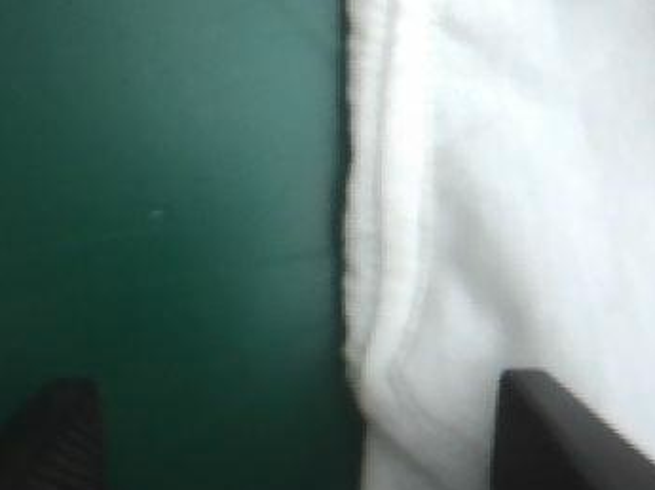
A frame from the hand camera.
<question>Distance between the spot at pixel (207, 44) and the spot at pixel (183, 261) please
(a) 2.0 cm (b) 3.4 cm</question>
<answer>b</answer>
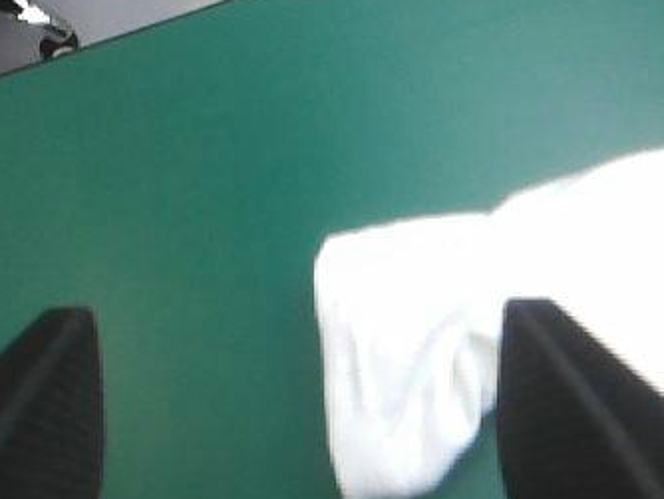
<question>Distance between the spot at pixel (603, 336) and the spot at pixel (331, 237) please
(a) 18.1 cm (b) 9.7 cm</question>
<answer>b</answer>
